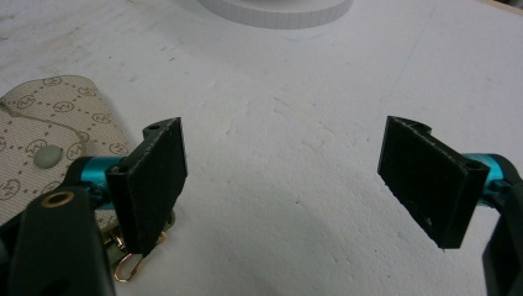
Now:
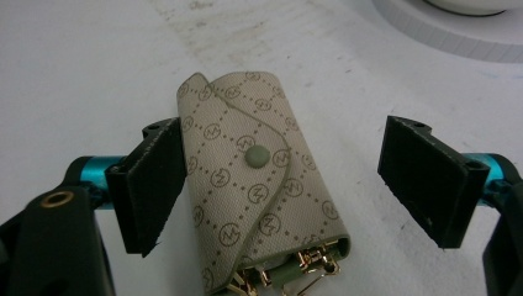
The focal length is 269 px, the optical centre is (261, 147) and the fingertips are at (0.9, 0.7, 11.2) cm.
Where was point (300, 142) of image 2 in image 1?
[110, 133]
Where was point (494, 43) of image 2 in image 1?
[288, 14]
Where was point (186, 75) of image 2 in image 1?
out of view
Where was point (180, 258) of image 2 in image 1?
out of view
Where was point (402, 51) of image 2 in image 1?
[221, 32]
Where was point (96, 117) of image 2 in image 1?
out of view
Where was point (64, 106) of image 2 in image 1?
out of view
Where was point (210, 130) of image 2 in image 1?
out of view
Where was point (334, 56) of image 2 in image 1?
[158, 48]
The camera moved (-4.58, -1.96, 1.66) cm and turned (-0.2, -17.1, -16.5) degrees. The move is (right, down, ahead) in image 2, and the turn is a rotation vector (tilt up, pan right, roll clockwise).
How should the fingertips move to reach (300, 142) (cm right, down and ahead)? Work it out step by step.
In image 1: (110, 133)
Lens distortion: small
Corrected for the turn = (110, 133) rotated by (0.2, 17.1, 16.5) degrees = (211, 106)
Shift in x = 211 - 300 = -89 px
Pixels from centre = 211 - 261 = -50 px
Depth = (focal length * move right - pixels from centre * move ahead) / shift = (269 * (-4.58) - (-50) * 1.66) / (-89) = (-1232.02 - (-83)) / (-89) = -1149.02 / (-89) = 12.9 cm
Right of the camera = (x - centre x) * depth / focal length = (300 - 261) * 12.9 / 269 = 1.9 cm
Down from the camera = (y - centre y) * depth / focal length = (142 - 147) * 12.9 / 269 = -0.2 cm
Offset = (right, down, depth) - fingertips = (1.9, -0.2, 12.9) - (0.9, 0.7, 11.2) = (1.0, -0.9, 1.7) cm
Between the fingers? no
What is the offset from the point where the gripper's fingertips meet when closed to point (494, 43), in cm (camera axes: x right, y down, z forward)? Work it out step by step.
In image 1: (288, 14)
Lens distortion: small
Corrected for the turn = (288, 14) rotated by (0.2, 17.1, 16.5) degrees = (416, 26)
Shift in x = 416 - 494 = -78 px
Pixels from centre = 416 - 261 = 155 px
Depth = (focal length * move right - pixels from centre * move ahead) / shift = (269 * (-4.58) - 155 * 1.66) / (-78) = (-1232.02 - 257.3) / (-78) = -1489.32 / (-78) = 19.1 cm
Right of the camera ~ 16.7 cm
Down from the camera ~ -7.5 cm
Offset = (right, down, depth) - fingertips = (16.7, -7.5, 19.1) - (0.9, 0.7, 11.2) = (15.8, -8.2, 7.9) cm
Between the fingers? no
